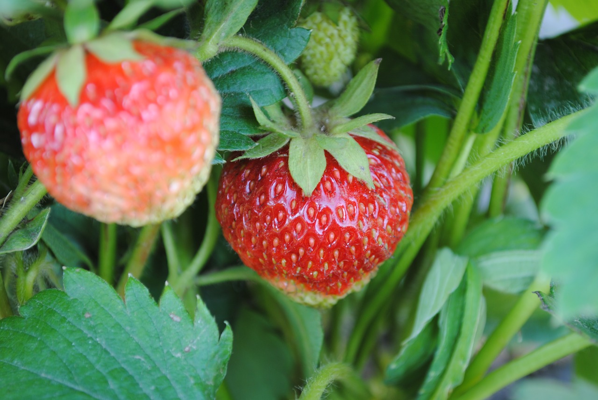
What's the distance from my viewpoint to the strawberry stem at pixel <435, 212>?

15.6cm from the camera.

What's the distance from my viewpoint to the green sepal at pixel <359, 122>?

13.6cm from the camera.

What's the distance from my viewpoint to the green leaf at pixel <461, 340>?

15.3cm from the camera.

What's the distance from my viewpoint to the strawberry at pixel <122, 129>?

10.4cm from the camera.

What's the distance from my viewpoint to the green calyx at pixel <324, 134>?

13.8cm from the camera.

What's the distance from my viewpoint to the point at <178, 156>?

10.7cm from the camera.

